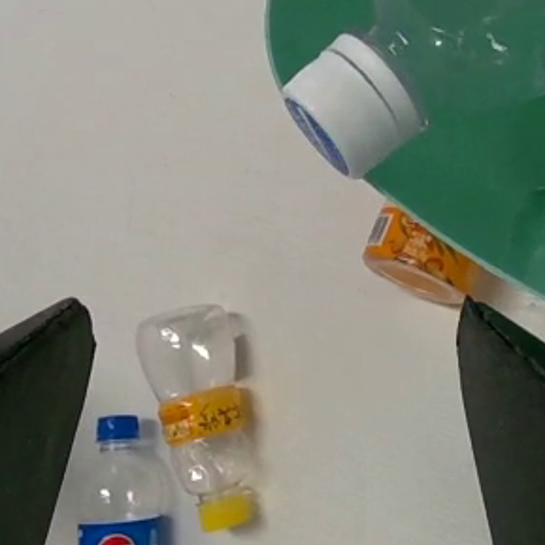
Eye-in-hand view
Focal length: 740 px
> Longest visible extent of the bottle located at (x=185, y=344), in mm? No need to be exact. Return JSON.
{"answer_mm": 148}
